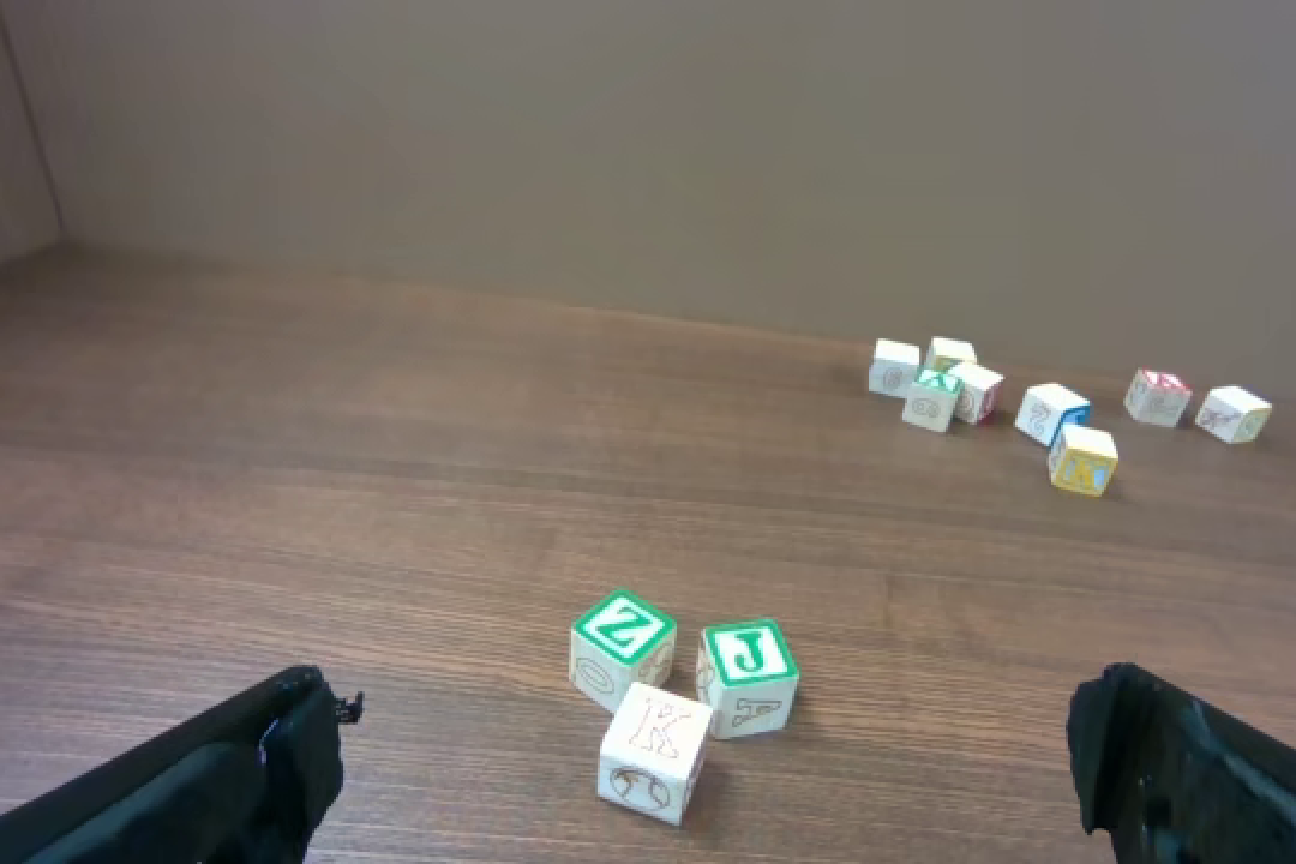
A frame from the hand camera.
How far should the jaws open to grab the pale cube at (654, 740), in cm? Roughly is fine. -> 3 cm
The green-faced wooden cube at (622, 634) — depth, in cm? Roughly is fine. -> 29 cm
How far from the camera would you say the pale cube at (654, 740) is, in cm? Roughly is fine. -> 25 cm
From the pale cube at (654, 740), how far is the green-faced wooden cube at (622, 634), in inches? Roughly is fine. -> 2 in
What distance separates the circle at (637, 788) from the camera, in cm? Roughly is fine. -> 25 cm
